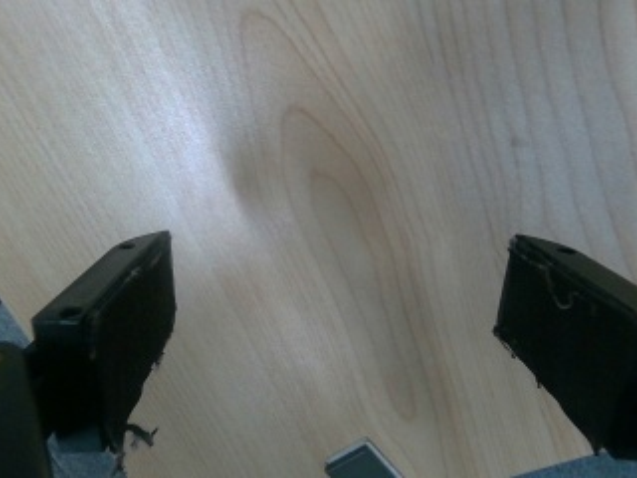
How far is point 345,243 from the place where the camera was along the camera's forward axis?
0.146 meters

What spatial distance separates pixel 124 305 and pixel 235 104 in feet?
0.257

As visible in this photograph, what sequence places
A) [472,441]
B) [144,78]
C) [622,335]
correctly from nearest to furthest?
[622,335], [144,78], [472,441]

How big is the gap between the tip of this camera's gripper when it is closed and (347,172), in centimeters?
3.8

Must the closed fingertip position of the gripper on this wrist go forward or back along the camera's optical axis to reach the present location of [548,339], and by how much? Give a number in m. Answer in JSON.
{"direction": "back", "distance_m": 0.026}

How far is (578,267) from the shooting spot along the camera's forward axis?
0.274 ft

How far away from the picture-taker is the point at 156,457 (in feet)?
0.574

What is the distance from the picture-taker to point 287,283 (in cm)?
15.1

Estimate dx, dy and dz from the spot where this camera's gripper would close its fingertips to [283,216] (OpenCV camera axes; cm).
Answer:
(-1.4, -1.4, 3.0)

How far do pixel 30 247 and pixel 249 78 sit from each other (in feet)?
0.313

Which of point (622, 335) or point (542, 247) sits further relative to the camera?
point (542, 247)

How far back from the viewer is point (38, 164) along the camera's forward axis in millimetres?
135

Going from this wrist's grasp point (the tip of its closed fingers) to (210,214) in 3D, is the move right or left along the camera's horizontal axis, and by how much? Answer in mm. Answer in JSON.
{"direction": "left", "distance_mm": 38}

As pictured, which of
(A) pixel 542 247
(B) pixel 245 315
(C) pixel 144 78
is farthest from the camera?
(B) pixel 245 315

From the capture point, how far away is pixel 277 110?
0.132 meters

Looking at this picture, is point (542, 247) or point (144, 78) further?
point (144, 78)

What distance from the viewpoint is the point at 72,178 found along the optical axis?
136 millimetres

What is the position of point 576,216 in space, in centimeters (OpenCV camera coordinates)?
(8.4, -0.8, 14.6)

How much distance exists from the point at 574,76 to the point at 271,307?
119 millimetres

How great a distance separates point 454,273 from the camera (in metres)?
0.152

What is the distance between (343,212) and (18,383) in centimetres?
10.3

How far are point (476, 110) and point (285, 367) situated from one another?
0.360 feet

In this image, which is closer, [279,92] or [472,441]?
[279,92]

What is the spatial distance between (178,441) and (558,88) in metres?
0.185

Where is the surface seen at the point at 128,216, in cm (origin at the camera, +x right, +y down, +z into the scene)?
(-6.4, -0.8, 14.1)

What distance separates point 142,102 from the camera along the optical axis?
12.9 cm

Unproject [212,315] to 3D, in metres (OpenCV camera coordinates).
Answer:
(-0.038, 0.028, 0.154)
